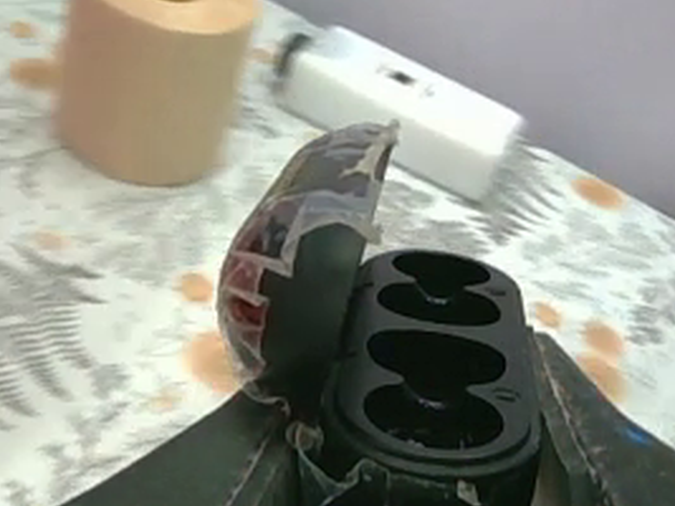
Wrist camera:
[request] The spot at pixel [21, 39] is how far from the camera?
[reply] ~687 mm.
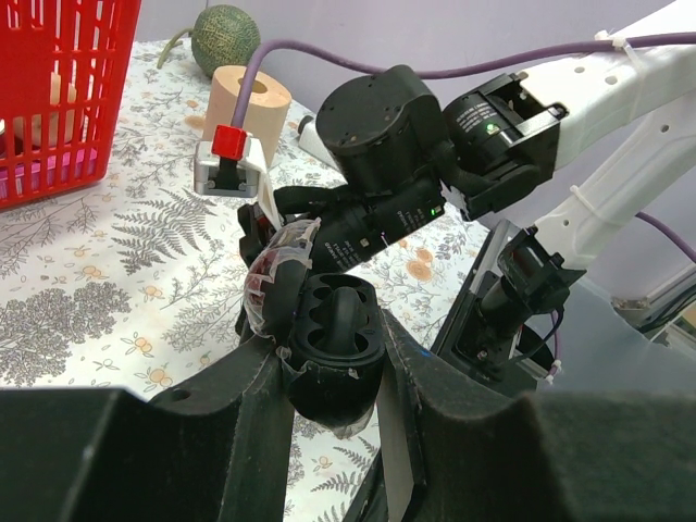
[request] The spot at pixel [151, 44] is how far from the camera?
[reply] ~774 mm.
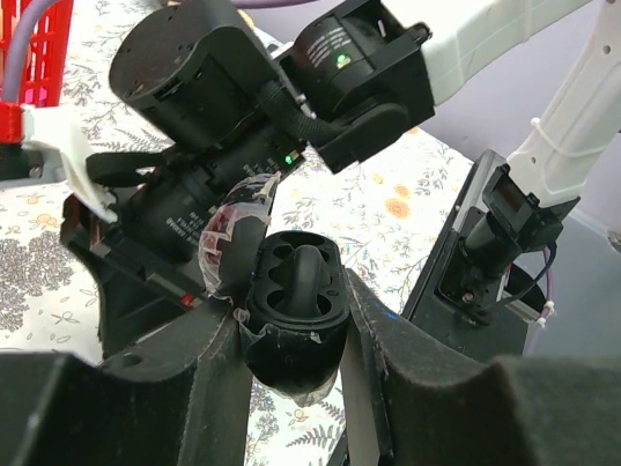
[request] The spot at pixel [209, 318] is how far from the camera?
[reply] ~98 mm.
